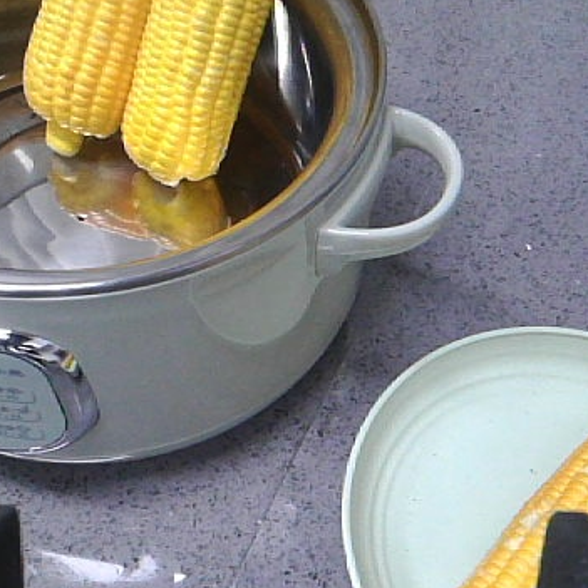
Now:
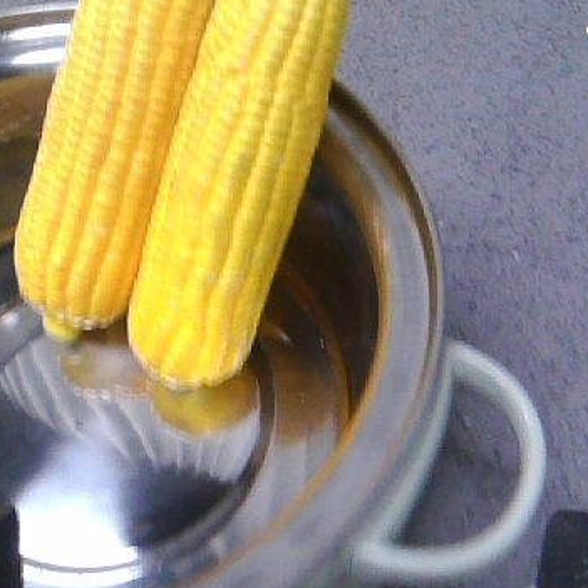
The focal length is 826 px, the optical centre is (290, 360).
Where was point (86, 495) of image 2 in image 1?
hidden
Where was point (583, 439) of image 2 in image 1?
[499, 256]
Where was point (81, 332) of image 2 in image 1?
[80, 141]
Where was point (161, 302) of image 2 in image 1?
[155, 98]
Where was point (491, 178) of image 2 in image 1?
[421, 68]
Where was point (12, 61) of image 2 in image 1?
out of view
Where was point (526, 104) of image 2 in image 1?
[450, 14]
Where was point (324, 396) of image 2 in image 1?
hidden
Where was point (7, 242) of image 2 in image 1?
[14, 85]
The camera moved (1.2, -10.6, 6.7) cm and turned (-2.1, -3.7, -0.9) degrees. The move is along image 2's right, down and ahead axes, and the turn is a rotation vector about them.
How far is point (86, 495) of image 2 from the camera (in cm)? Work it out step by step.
Same point in image 1: hidden, so can't triangulate
Estimated depth ≈ 33.1 cm
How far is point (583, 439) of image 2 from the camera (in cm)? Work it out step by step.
Same point in image 1: (499, 256)
Lens distortion: small
Corrected for the turn = (499, 256) rotated by (2.1, 3.7, 0.9) degrees = (560, 227)
Parallax in y = 227 − 439 = -212 px
Pixels from centre = 227 − 360 = -133 px
Depth = (focal length × move down − pixels from centre × move ahead) ÷ parallax = (826 × (-10.6) − (-133) × 6.7) ÷ (-212) = (-8755.6 − (-891.1)) ÷ (-212) = -7864.5 ÷ (-212) = 37.1 cm
